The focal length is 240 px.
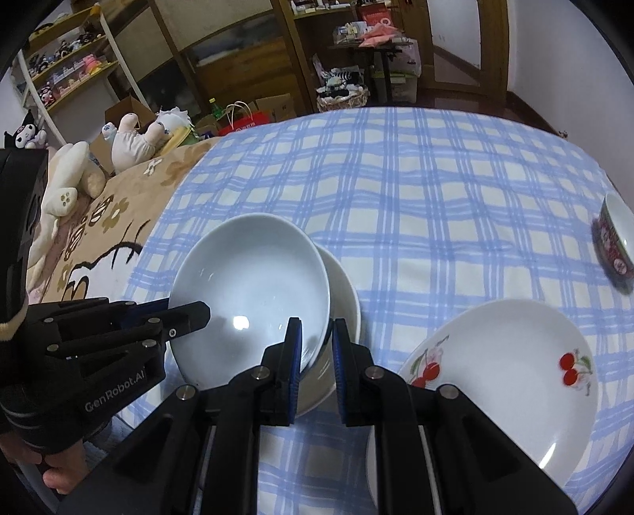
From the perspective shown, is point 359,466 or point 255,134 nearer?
point 359,466

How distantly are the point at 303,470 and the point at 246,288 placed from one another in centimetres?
15.1

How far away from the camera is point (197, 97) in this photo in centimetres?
115.9

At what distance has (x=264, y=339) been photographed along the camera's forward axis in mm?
160

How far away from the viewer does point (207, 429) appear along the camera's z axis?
0.062m

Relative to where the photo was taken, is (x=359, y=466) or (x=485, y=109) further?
(x=485, y=109)

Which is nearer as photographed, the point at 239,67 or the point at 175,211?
the point at 175,211

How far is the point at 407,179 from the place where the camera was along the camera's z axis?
26.2cm

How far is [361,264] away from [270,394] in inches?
6.21

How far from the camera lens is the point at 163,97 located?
1223 millimetres

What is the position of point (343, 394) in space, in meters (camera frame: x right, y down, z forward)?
(0.009, 0.043, 0.072)

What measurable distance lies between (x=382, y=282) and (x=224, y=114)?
1.144 meters

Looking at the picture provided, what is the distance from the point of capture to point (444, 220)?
0.216 meters

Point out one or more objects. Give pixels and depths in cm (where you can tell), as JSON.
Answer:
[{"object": "small red patterned bowl", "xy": [616, 242]}, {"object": "plain white bowl", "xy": [253, 289], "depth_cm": 17.3}, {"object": "cherry-patterned plate", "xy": [503, 376], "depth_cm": 12.6}]

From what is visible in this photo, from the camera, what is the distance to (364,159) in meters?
0.295

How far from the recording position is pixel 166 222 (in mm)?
344

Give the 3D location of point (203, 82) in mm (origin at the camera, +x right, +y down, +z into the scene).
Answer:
(-715, -1147, 1114)

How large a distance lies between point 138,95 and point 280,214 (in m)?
1.768
